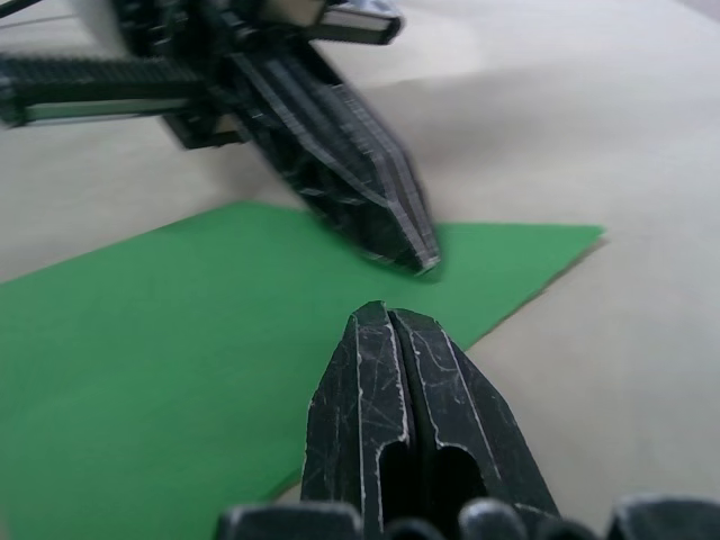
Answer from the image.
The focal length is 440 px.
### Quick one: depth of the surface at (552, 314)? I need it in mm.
The depth is 105 mm.

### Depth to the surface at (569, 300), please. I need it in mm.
Depth: 108 mm.

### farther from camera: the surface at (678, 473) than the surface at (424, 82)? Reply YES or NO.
NO

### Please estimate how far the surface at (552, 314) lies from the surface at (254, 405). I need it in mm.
Looks like 71 mm.

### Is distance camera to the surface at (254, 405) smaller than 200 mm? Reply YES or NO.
YES

